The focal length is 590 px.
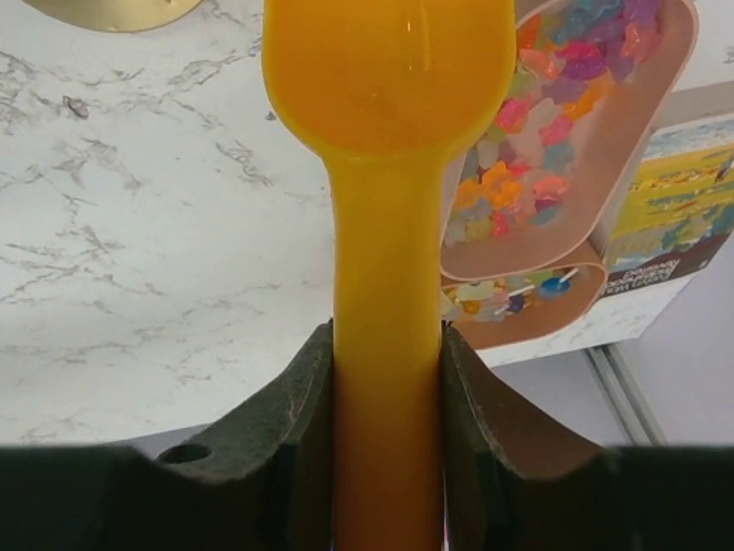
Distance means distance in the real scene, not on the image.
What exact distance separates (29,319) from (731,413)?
0.573 m

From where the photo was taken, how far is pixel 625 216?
38.1cm

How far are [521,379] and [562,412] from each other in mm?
57

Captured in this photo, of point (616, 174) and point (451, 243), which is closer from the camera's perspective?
point (616, 174)

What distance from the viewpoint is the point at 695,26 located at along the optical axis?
0.235 m

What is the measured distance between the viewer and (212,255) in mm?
352

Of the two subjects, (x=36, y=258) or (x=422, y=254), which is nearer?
(x=422, y=254)

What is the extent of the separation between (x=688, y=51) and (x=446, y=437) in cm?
22.9

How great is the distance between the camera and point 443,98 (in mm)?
110

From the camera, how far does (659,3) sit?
23.9 cm

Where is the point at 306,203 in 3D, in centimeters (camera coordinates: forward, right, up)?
(33.5, -3.4, 4.1)

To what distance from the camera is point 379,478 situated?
0.114m

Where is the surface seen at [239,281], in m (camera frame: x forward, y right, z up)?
(0.378, -0.081, -0.003)

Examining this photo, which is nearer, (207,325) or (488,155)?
(488,155)

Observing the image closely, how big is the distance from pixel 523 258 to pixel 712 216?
16.2cm

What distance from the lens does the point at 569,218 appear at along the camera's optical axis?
35.6cm

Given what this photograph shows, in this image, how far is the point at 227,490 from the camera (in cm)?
4.6
